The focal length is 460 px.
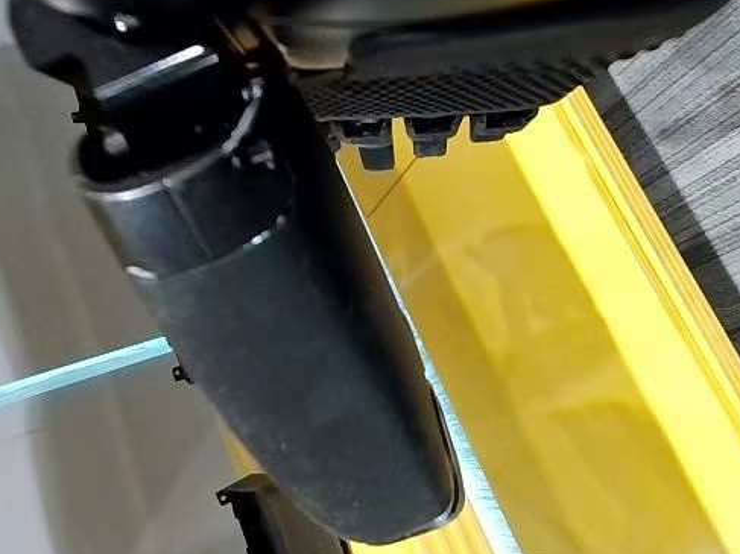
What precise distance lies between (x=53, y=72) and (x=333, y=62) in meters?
0.033

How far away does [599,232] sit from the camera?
53.7 cm

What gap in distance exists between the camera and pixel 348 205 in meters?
0.070

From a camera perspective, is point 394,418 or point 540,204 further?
point 540,204

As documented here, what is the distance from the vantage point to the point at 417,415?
0.090 metres

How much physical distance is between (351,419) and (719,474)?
588mm

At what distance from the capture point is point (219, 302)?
0.066 meters

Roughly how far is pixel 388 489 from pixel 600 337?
55.5 cm

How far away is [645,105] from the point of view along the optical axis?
0.646 metres

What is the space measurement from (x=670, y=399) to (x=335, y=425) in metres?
0.564

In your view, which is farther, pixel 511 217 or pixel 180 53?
pixel 511 217

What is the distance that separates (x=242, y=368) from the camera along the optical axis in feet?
0.240

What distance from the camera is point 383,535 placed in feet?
0.316

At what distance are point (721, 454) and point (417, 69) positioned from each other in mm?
600

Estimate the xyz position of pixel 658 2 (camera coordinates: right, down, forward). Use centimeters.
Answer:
(3.4, -3.2, 5.3)

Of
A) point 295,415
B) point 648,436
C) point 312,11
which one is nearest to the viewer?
point 312,11

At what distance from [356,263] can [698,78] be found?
2.346 feet

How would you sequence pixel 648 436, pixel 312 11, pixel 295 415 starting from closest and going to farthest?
1. pixel 312 11
2. pixel 295 415
3. pixel 648 436

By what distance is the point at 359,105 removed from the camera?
7.6 centimetres

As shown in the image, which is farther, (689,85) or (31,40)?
(689,85)

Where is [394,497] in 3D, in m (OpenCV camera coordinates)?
(0.005, 0.045, 0.093)

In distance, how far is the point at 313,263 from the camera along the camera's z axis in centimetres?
6.6

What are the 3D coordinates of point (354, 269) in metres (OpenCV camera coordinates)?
(-0.002, -0.001, 0.072)
